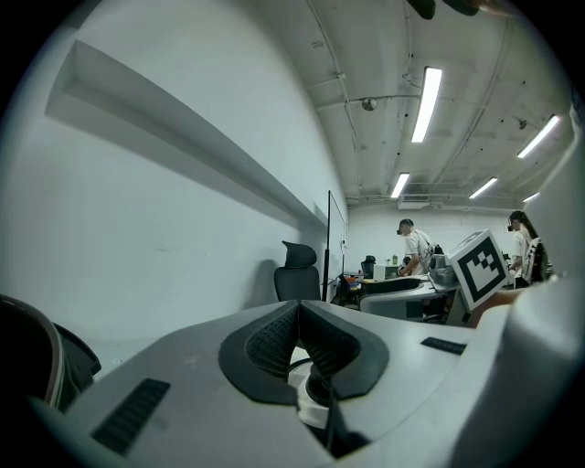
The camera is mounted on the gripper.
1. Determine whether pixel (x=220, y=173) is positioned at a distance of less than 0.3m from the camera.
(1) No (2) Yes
1
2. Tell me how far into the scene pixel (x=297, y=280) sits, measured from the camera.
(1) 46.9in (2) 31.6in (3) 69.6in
2
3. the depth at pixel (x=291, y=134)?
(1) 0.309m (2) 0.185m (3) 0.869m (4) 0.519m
3
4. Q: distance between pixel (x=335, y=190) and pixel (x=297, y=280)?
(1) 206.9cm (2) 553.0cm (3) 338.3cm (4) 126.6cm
1
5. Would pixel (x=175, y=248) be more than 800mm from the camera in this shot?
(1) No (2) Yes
1
